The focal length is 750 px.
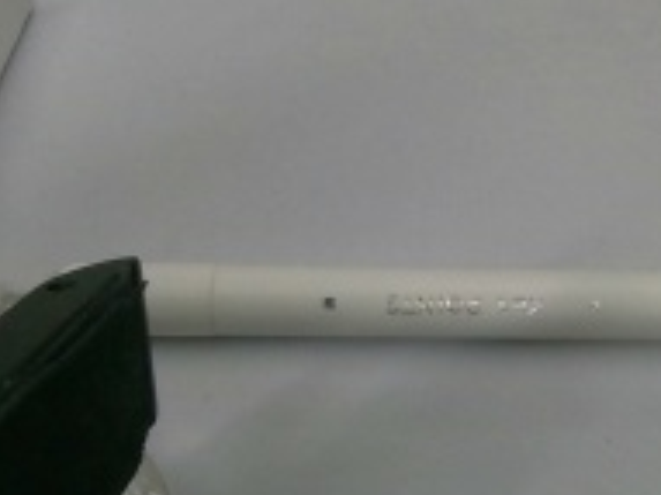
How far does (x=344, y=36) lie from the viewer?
18.3cm

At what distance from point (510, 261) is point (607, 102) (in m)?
0.05

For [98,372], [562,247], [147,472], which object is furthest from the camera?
[562,247]

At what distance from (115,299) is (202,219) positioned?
0.238 feet

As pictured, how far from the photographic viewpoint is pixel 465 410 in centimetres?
13.2

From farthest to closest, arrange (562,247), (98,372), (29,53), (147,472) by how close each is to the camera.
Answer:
(29,53), (562,247), (147,472), (98,372)

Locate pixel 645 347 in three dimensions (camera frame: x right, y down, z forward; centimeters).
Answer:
(6.0, 1.9, 13.9)

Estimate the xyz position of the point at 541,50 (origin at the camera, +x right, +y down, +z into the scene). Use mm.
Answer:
(53, -49, 183)

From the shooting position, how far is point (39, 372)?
0.225 ft

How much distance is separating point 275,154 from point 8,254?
2.19 inches

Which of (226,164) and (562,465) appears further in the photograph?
(226,164)

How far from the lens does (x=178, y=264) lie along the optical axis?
14.2 cm

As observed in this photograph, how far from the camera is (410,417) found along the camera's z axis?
5.18 inches

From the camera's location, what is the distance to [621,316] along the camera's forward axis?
13.7 cm

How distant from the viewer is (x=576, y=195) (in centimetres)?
15.9

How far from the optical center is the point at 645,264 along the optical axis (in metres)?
0.15

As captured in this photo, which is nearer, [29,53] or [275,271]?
[275,271]

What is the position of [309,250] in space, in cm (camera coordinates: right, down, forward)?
(-0.4, 0.1, 15.0)

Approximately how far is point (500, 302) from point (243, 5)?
10.1 centimetres

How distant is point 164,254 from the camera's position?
149 mm

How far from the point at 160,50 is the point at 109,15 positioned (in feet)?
0.06

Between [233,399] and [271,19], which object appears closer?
[233,399]

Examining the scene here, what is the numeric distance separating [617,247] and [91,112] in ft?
0.38
